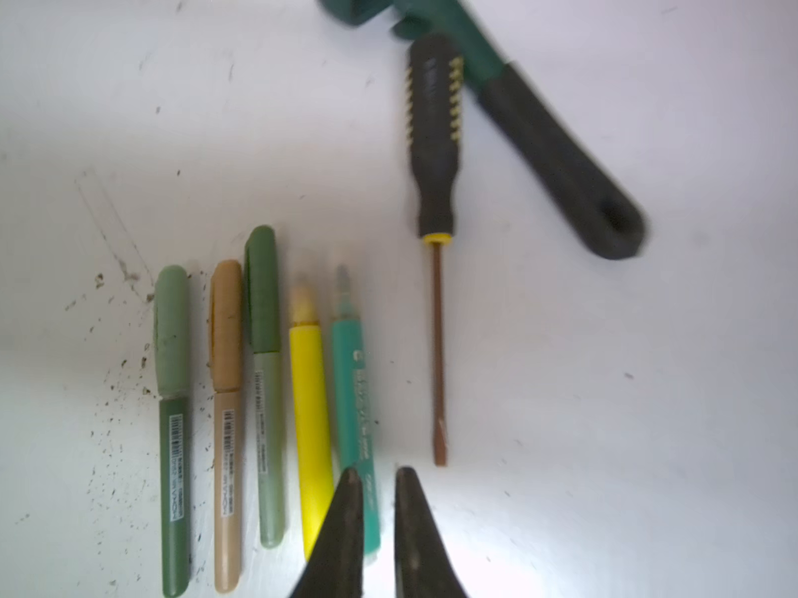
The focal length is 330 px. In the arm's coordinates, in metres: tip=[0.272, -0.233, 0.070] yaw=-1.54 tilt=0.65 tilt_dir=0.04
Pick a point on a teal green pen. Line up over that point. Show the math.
Teal green pen: at (350, 392)
Spot straight below the gripper: (379, 441)
Offset right in the picture ≈ -0.012 m
Offset up in the picture ≈ 0.021 m
Picture right, in the arm's axes = (cos(yaw), sin(yaw)) = (cos(-1.54), sin(-1.54)) = (0.031, -1.000)
Picture up, in the arm's axes = (-sin(yaw), cos(yaw)) = (1.000, 0.031)
Move = offset right * picture right + offset up * picture up = -0.012 * (0.031, -1.000) + 0.021 * (1.000, 0.031) = (0.021, 0.013) m
Goal = tip + move = (0.272, -0.233) + (0.021, 0.013) = (0.293, -0.220) m
Distance to move = sqrt(0.021^2 + 0.013^2) = 0.025 m
Already lined up (within 0.02 m)? 0.025 >= 0.02, so no
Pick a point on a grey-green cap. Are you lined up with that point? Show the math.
Grey-green cap: at (172, 332)
Spot straight below the gripper: (379, 441)
Offset right in the picture ≈ -0.098 m
Offset up in the picture ≈ 0.048 m
Picture right, in the arm's axes = (cos(yaw), sin(yaw)) = (cos(-1.54), sin(-1.54)) = (0.031, -1.000)
Picture up, in the arm's axes = (-sin(yaw), cos(yaw)) = (1.000, 0.031)
Move = offset right * picture right + offset up * picture up = -0.098 * (0.031, -1.000) + 0.048 * (1.000, 0.031) = (0.045, 0.099) m
Goal = tip + move = (0.272, -0.233) + (0.045, 0.099) = (0.317, -0.134) m
Distance to move = sqrt(0.045^2 + 0.099^2) = 0.109 m
Lined up (within 0.02 m)? 0.109 >= 0.02, so no
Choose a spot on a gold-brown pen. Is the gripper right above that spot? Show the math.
Gold-brown pen: at (228, 492)
Spot straight below the gripper: (379, 441)
Offset right in the picture ≈ -0.067 m
Offset up in the picture ≈ -0.019 m
Picture right, in the arm's axes = (cos(yaw), sin(yaw)) = (cos(-1.54), sin(-1.54)) = (0.031, -1.000)
Picture up, in the arm's axes = (-sin(yaw), cos(yaw)) = (1.000, 0.031)
Move = offset right * picture right + offset up * picture up = -0.067 * (0.031, -1.000) + (-0.019) * (1.000, 0.031) = (-0.021, 0.066) m
Goal = tip + move = (0.272, -0.233) + (-0.021, 0.066) = (0.251, -0.167) m
Distance to move = sqrt((-0.021)^2 + 0.066^2) = 0.069 m
Lined up (within 0.02 m)? 0.069 >= 0.02, so no
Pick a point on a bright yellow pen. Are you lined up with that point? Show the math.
Bright yellow pen: at (308, 413)
Spot straight below the gripper: (379, 441)
Offset right in the picture ≈ -0.031 m
Offset up in the picture ≈ 0.013 m
Picture right, in the arm's axes = (cos(yaw), sin(yaw)) = (cos(-1.54), sin(-1.54)) = (0.031, -1.000)
Picture up, in the arm's axes = (-sin(yaw), cos(yaw)) = (1.000, 0.031)
Move = offset right * picture right + offset up * picture up = -0.031 * (0.031, -1.000) + 0.013 * (1.000, 0.031) = (0.012, 0.031) m
Goal = tip + move = (0.272, -0.233) + (0.012, 0.031) = (0.284, -0.202) m
Distance to move = sqrt(0.012^2 + 0.031^2) = 0.033 m
Lined up (within 0.02 m)? 0.033 >= 0.02, so no
